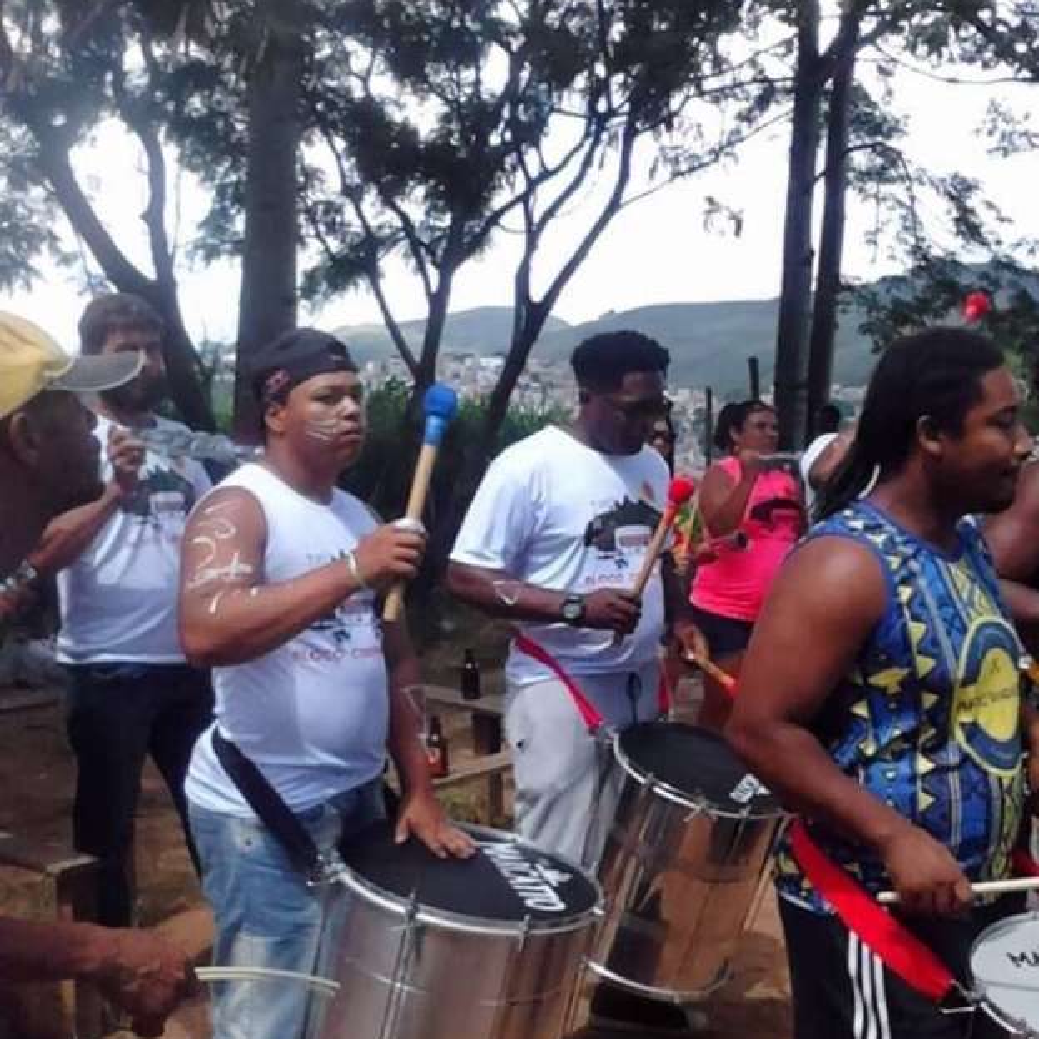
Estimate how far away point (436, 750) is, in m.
5.75
